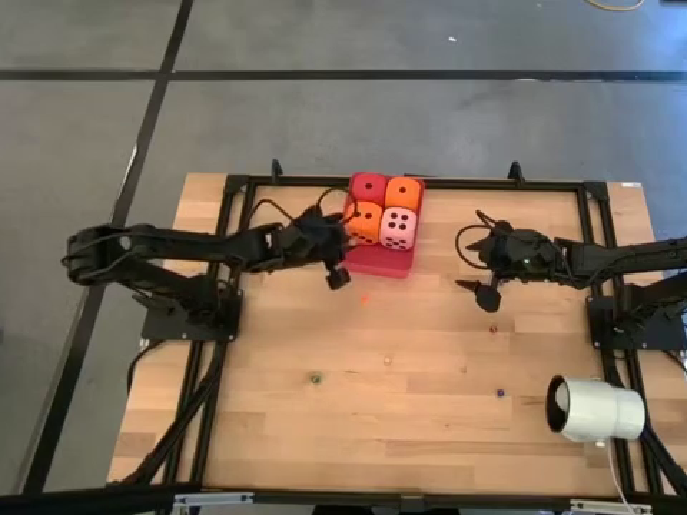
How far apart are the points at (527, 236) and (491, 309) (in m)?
0.177
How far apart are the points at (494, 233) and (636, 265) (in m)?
0.288
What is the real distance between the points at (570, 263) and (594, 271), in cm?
4.5
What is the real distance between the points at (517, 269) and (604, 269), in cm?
15.6
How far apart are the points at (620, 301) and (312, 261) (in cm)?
62.6
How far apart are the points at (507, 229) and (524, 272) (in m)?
0.109
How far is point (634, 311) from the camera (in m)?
0.890
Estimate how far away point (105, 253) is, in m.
0.709
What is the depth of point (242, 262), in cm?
80.2
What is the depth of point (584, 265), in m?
0.797
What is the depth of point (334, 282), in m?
0.948
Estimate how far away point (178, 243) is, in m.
0.737
